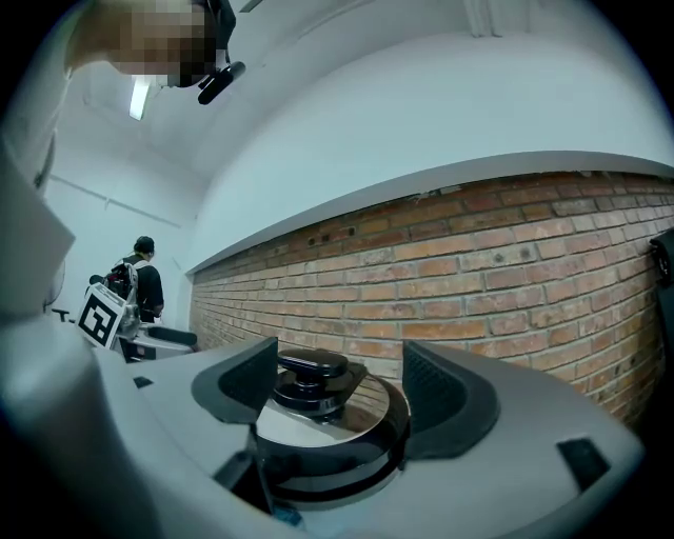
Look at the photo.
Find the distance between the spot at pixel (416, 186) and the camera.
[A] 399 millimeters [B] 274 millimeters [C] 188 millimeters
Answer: [A] 399 millimeters
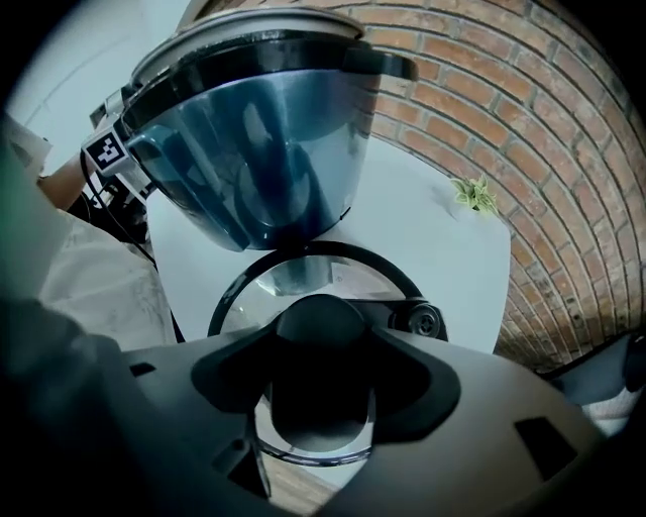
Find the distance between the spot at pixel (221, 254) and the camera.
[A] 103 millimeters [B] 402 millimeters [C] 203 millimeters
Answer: [C] 203 millimeters
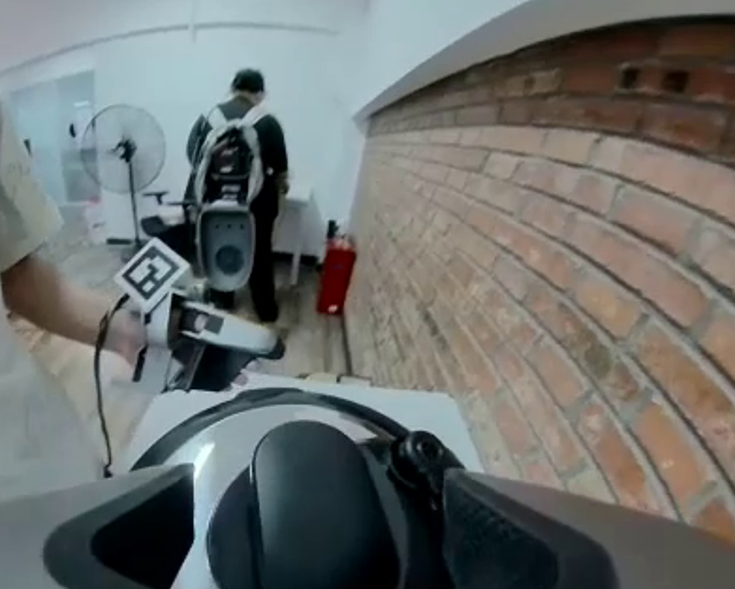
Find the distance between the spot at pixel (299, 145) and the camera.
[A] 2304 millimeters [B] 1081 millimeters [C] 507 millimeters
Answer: [A] 2304 millimeters
